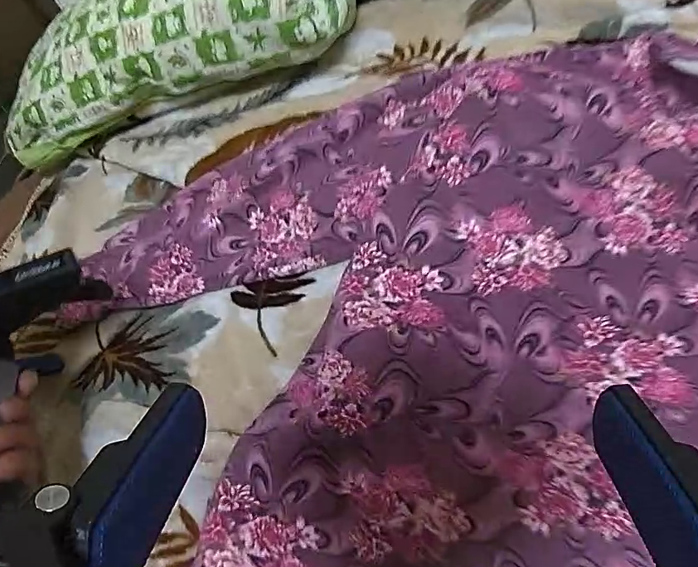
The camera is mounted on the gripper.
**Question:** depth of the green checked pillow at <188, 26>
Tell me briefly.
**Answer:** 0.458 m from the camera.

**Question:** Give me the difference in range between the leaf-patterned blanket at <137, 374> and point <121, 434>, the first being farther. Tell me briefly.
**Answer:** Roughly 0.055 m farther from the camera.

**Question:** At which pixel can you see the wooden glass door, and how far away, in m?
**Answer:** I can't answer that: there isn't a wooden glass door in the photo.

